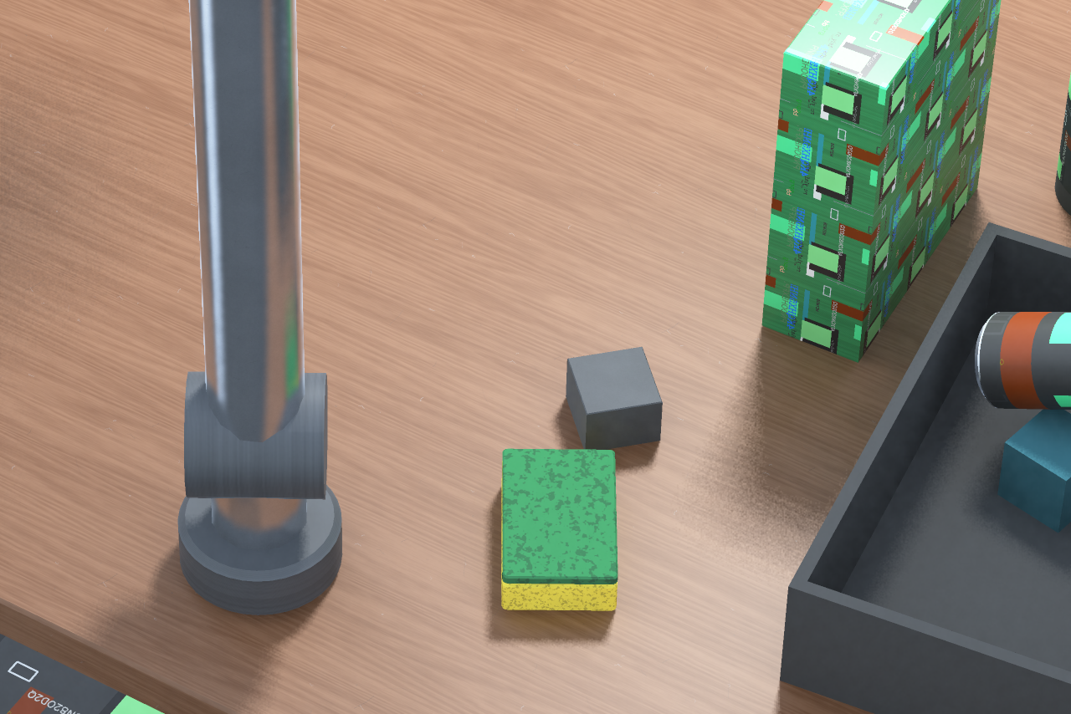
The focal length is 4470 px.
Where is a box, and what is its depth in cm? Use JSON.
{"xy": [872, 159], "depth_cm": 241.2}
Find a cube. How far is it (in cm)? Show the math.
Pixel: (1040, 468)
Edge pixels: (1034, 416), (1034, 517)
Size in the image = 517 - 416 = 101 px
Physical size ~ 5.5 cm
Depth = focal length * physical size / size in the image = 4470 * 5.5 / 101 = 243.4 cm
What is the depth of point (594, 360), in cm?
247.5
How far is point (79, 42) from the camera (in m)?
2.699
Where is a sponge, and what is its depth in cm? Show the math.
Pixel: (559, 529)
Edge pixels: (502, 529), (616, 529)
Size in the image = 616 - 502 = 114 px
Physical size ~ 6.1 cm
Depth = focal length * physical size / size in the image = 4470 * 6.1 / 114 = 239.2 cm
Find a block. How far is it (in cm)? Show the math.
Pixel: (613, 399)
Edge pixels: (606, 352), (621, 447)
Size in the image = sqrt((621 - 606)**2 + (447 - 352)**2) = 96 px
Physical size ~ 5.4 cm
Depth = focal length * physical size / size in the image = 4470 * 5.4 / 96 = 251.4 cm
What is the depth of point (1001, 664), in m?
2.274
